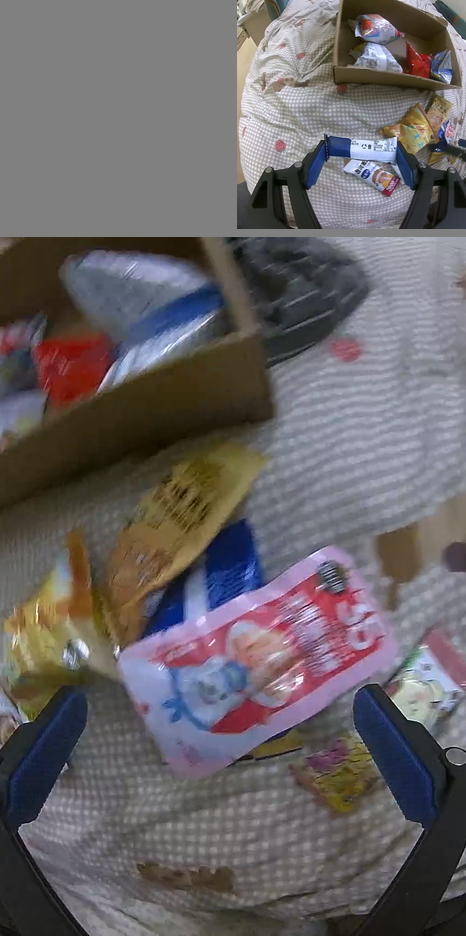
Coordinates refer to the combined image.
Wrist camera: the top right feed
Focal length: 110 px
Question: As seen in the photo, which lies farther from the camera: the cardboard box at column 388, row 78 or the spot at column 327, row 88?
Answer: the spot at column 327, row 88

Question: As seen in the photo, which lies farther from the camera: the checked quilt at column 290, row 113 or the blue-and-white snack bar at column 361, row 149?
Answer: the checked quilt

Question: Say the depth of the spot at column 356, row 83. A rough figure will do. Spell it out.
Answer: two hundred three millimetres

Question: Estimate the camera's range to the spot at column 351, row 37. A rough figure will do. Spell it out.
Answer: two hundred fifteen millimetres

